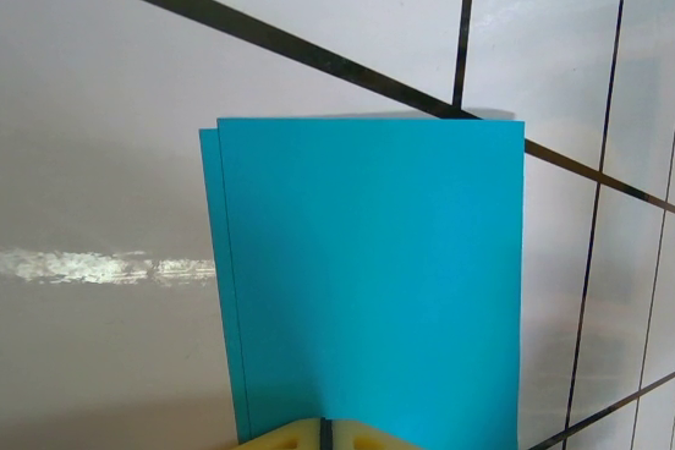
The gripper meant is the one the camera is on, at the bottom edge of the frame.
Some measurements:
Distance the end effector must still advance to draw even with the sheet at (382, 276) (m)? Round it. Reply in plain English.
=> It's 0.02 m.
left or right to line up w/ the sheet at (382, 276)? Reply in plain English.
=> Right, no doubt.
